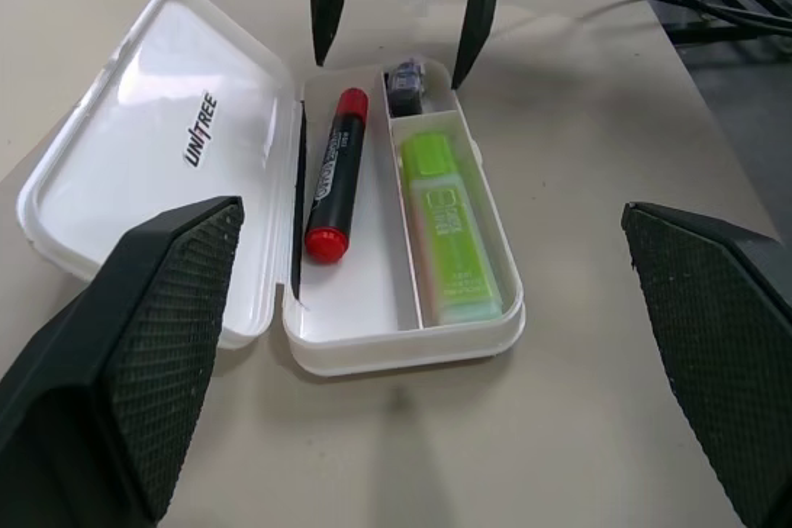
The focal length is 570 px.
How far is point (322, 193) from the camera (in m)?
0.247
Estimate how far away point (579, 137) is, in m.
0.300
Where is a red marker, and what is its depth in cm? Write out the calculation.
Pixel: (334, 198)
Opposite edges: (320, 173), (357, 178)
Apparent size = √((357 - 320)² + (178 - 173)²) = 37 px
Actual size ≈ 1.7 cm
Distance = focal length × actual size / apparent size = 570 × 1.7 / 37 = 26.2 cm
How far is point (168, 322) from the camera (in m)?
0.071
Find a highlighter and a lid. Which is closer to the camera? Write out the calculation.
Highlighter: at (457, 282), depth ≈ 21.0 cm
Lid: at (189, 118), depth ≈ 24.0 cm
Compare the depths: 21.0 < 24.0
Closer: highlighter
